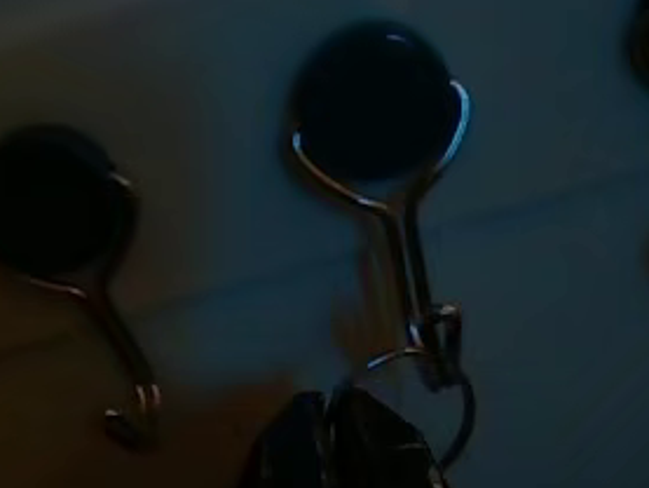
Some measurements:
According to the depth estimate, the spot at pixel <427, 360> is 12.4 cm from the camera.
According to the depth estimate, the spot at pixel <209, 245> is 11.6 cm from the camera.
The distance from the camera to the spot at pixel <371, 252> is 11.8 cm.
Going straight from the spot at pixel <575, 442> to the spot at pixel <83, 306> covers 6.9 cm.
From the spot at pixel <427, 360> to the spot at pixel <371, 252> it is 1.7 cm.
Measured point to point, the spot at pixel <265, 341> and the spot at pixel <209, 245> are 1.5 cm apart.
